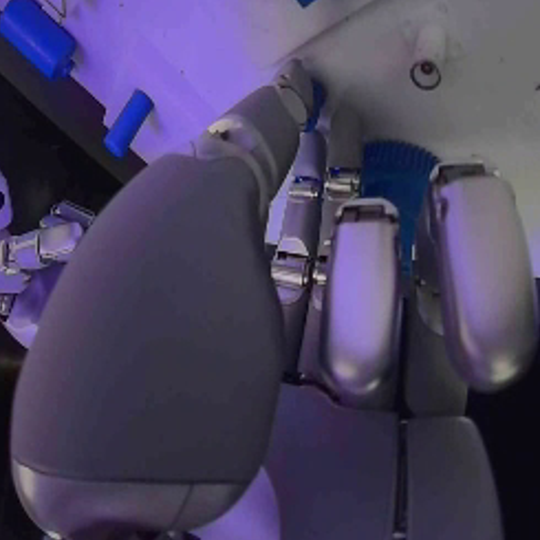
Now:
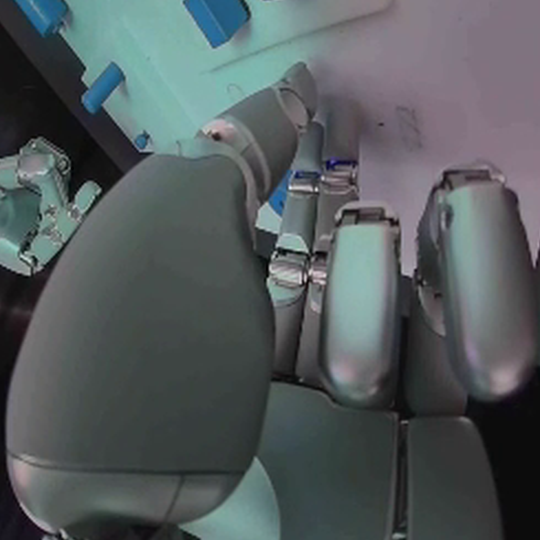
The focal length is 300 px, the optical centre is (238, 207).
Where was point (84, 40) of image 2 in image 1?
[100, 75]
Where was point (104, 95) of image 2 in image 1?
[131, 133]
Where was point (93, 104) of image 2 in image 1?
[119, 146]
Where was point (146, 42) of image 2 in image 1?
[178, 51]
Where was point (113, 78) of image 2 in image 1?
[139, 108]
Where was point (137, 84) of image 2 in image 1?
[172, 110]
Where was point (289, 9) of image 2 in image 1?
out of view
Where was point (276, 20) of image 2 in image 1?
out of view
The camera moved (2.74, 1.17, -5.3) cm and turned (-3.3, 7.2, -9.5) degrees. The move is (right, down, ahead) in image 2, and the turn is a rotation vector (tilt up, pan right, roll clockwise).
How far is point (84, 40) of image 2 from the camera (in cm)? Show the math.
Same point in image 1: (100, 75)
Lens distortion: too large to triangulate
Estimated depth ≈ 26.4 cm
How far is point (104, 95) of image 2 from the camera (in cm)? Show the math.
Same point in image 1: (131, 133)
Lens distortion: too large to triangulate
Estimated depth ≈ 23.3 cm
